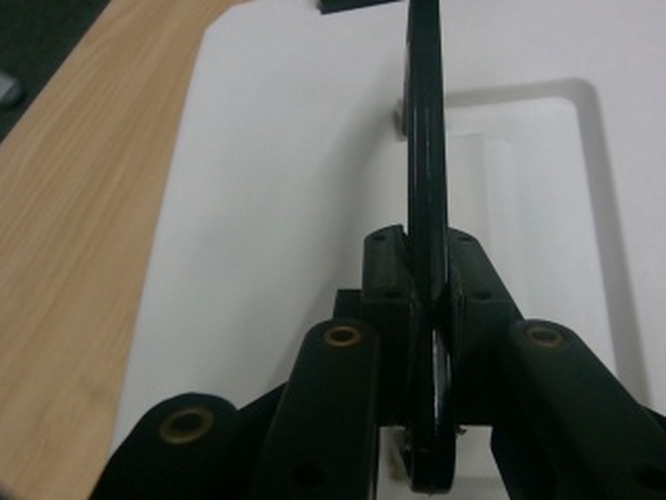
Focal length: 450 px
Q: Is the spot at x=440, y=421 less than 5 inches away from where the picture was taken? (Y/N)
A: Y
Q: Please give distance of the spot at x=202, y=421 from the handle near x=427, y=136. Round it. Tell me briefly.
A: Somewhere around 3 inches.
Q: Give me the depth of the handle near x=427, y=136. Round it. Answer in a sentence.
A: I'd say 4 inches.
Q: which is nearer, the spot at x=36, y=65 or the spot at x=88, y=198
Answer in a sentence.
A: The spot at x=88, y=198 is closer.
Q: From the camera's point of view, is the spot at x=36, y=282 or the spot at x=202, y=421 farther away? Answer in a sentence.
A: The spot at x=36, y=282 is farther.
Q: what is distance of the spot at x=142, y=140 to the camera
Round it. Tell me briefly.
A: Depth: 15 inches.
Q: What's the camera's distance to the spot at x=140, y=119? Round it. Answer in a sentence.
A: It's roughly 15 inches from the lens.
